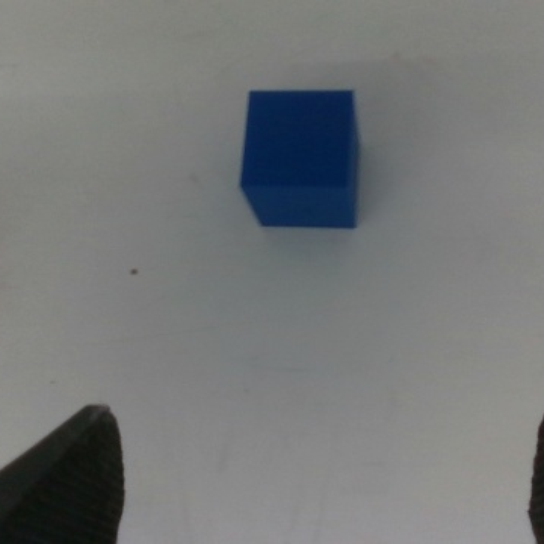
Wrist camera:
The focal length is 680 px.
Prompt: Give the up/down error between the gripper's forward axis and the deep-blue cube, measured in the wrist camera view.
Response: Around 1.0 cm up, I think.

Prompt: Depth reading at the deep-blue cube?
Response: Close to 31.6 cm.

